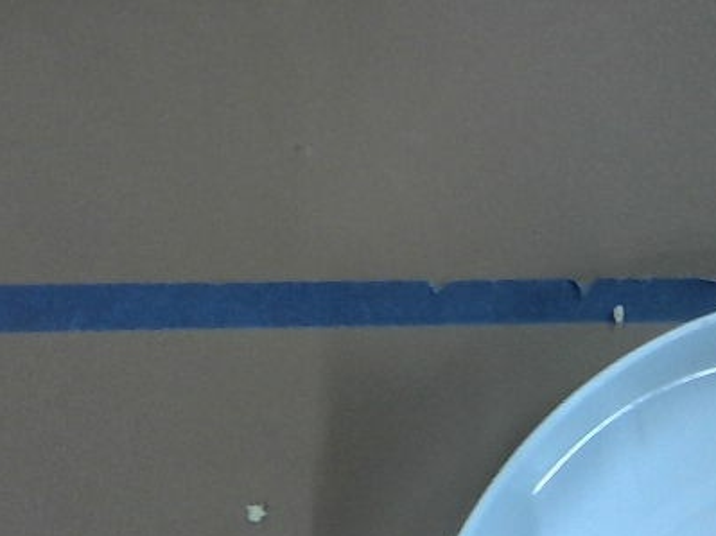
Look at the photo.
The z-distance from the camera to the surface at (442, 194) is one hundred eighty-three millimetres.
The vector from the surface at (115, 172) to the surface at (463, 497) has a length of one hundred one millimetres.
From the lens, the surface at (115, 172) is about one hundred eighty millimetres away.
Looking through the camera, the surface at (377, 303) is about one hundred eighty-one millimetres away.
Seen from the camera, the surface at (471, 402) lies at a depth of one hundred eighty-one millimetres.
